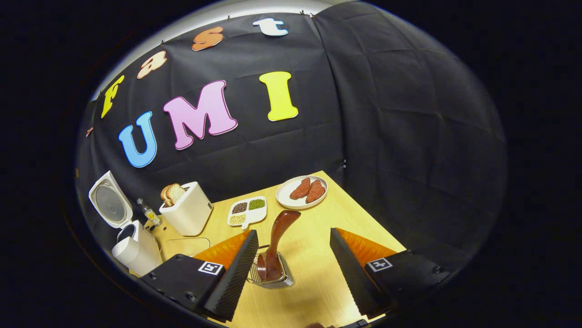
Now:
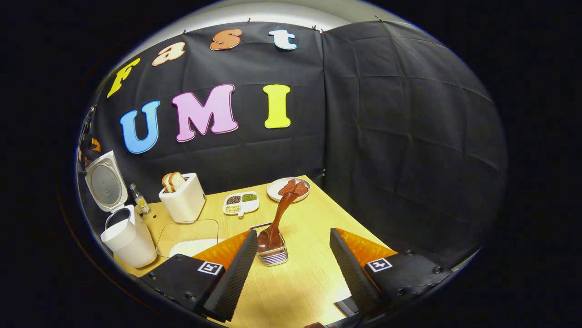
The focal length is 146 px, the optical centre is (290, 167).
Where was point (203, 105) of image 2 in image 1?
[195, 107]
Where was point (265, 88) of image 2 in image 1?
[262, 77]
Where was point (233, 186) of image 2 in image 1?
[242, 191]
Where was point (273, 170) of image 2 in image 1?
[287, 166]
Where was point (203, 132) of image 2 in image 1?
[200, 136]
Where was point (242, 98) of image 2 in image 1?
[236, 92]
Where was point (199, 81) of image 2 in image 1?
[187, 84]
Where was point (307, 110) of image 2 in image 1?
[315, 95]
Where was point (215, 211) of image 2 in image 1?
[220, 222]
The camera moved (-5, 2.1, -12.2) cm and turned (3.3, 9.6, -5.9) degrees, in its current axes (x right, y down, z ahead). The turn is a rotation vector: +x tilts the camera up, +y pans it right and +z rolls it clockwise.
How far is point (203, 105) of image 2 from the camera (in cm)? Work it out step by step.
Match in image 1: (195, 107)
Lens distortion: too large to triangulate
Estimated depth ≈ 60.2 cm
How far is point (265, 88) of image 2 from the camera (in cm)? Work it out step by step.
Match in image 1: (262, 77)
Lens distortion: too large to triangulate
Estimated depth ≈ 71.4 cm
